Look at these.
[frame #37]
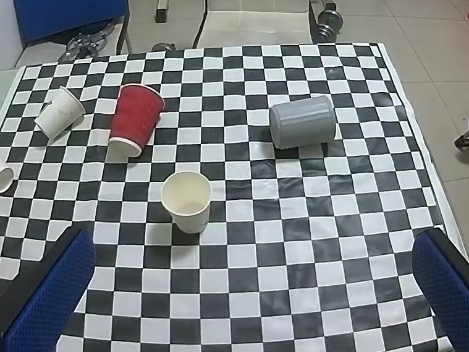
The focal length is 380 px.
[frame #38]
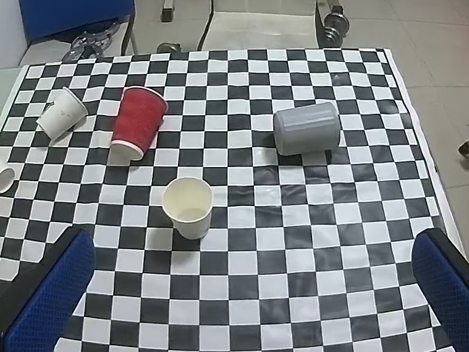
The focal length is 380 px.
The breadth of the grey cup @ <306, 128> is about 84 millimetres.
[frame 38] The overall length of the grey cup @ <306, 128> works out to 117 millimetres.
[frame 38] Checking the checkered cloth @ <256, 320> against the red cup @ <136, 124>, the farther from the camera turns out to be the red cup.
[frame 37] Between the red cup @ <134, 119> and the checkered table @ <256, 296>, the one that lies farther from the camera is the red cup.
